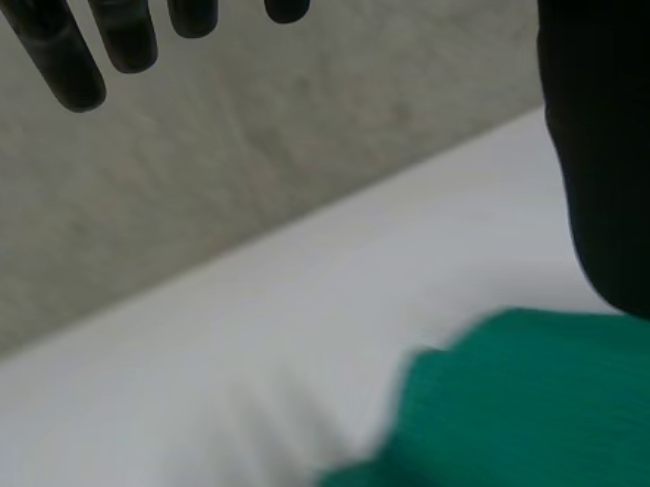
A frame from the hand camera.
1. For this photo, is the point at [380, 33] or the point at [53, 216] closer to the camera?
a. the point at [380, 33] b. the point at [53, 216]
b
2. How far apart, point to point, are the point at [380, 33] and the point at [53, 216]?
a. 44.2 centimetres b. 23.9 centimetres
a
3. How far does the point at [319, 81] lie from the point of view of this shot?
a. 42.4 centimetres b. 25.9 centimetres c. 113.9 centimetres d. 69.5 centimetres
d
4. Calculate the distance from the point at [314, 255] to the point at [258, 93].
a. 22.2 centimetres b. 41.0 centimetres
a
